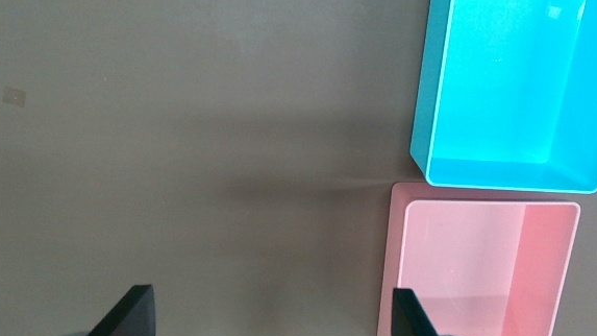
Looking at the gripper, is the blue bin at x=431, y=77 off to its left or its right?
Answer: right
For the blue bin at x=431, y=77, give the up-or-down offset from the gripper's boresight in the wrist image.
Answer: 11.4 centimetres up
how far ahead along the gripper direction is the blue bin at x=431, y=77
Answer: 37.4 centimetres
